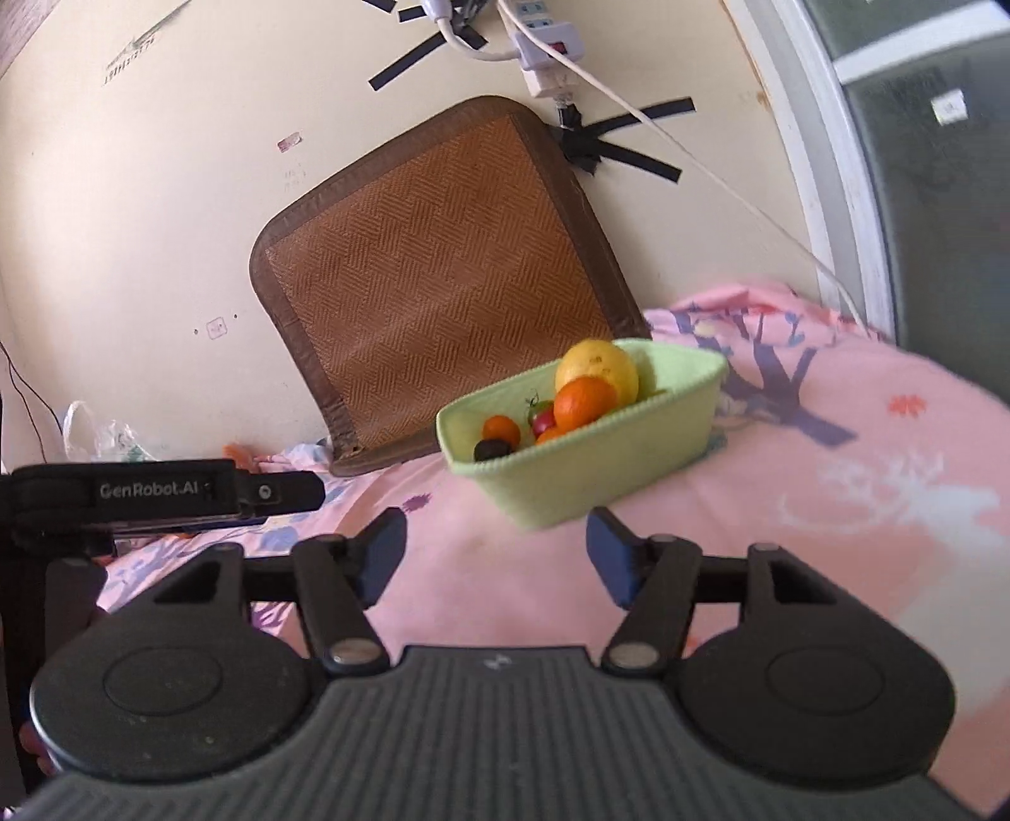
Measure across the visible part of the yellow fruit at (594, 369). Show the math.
Actual size ~ 6.1 cm
Edge pixels: (560, 361), (638, 380)
Size in pixels = sqrt((638 - 560)**2 + (380 - 361)**2) = 80 px
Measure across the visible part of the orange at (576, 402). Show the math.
Actual size ~ 4.0 cm
Edge pixels: (554, 414), (612, 385)
Size in pixels = sqrt((612 - 554)**2 + (414 - 385)**2) = 65 px
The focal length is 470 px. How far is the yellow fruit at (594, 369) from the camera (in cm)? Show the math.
Depth = focal length * actual size / size in pixels = 470 * 6.1 / 80 = 35.8 cm
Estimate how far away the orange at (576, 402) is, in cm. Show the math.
Depth = focal length * actual size / size in pixels = 470 * 4.0 / 65 = 28.9 cm
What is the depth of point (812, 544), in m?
0.162
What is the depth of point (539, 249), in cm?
47.2
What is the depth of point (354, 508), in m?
0.358
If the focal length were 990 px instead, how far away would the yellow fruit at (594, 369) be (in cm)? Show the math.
Depth = focal length * actual size / size in pixels = 990 * 6.1 / 80 = 75.5 cm
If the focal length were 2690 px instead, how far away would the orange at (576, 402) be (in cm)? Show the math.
Depth = focal length * actual size / size in pixels = 2690 * 4.0 / 65 = 165.5 cm
